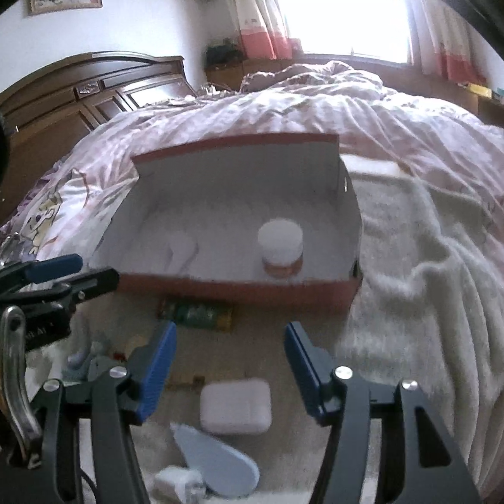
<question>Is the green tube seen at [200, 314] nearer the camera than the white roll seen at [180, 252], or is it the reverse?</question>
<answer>green tube</answer>
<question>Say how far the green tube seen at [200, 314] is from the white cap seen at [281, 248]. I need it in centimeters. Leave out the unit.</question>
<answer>9.4</answer>
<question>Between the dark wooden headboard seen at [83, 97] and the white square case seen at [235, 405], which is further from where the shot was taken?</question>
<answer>dark wooden headboard</answer>
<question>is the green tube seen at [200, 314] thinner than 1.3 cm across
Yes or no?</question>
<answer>No.</answer>
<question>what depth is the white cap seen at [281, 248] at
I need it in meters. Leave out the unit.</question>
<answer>0.193</answer>
